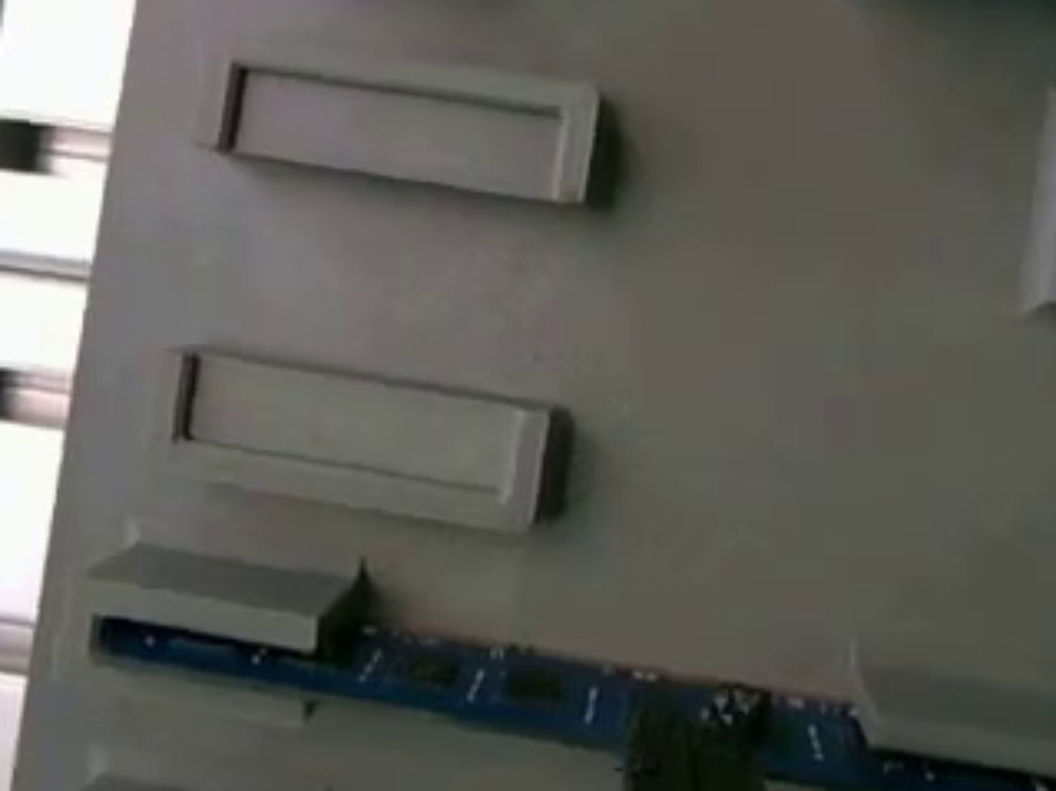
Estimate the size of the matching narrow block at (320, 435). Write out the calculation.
Real size ≈ 5.6 cm
Edge pixels: (171, 411), (553, 474)
Apparent size = √((553 − 171)² + (474 − 411)²) = 387 px
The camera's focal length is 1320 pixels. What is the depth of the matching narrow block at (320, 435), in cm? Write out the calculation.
Depth = focal length × real size / apparent size = 1320 × 5.6 / 387 = 19.1 cm
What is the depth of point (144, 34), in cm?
20.2
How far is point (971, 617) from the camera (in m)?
0.20
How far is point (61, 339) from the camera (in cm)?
20.9
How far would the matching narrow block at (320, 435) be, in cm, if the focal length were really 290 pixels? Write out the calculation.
Depth = focal length × real size / apparent size = 290 × 5.6 / 387 = 4.2 cm
